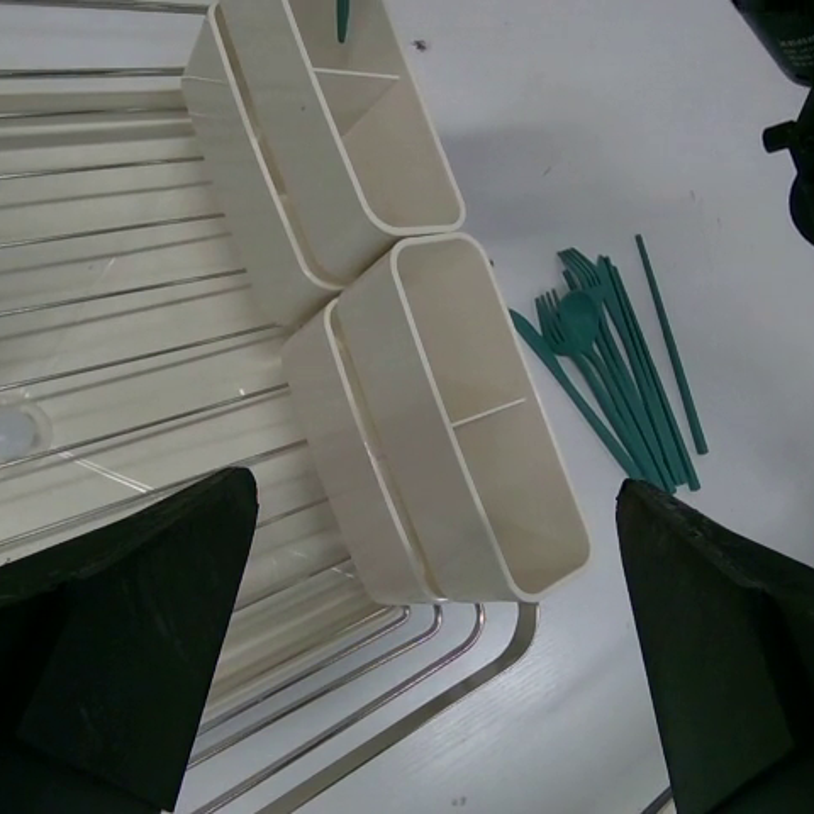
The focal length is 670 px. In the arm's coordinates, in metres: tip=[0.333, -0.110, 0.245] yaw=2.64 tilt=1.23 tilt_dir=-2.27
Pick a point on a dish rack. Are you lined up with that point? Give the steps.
Dish rack: at (46, 363)
Where the gripper would land, going straight down: (235, 557)
Gap right in the image ~ -0.096 m
Gap up in the image ~ 0.083 m
Image right, in the arm's axes = (cos(yaw), sin(yaw)) = (cos(2.64), sin(2.64)) = (-0.877, 0.481)
Image up, in the arm's axes = (-sin(yaw), cos(yaw)) = (-0.481, -0.877)
Move = gap right * image right + gap up * image up = -0.096 * (-0.877, 0.481) + 0.083 * (-0.481, -0.877) = (0.044, -0.119) m
Goal = tip + move = (0.333, -0.110) + (0.044, -0.119) = (0.377, -0.229) m
Distance to move = sqrt(0.044**2 + (-0.119)**2) = 0.127 m
Lined up (within 0.02 m)? 0.127 >= 0.02, so no
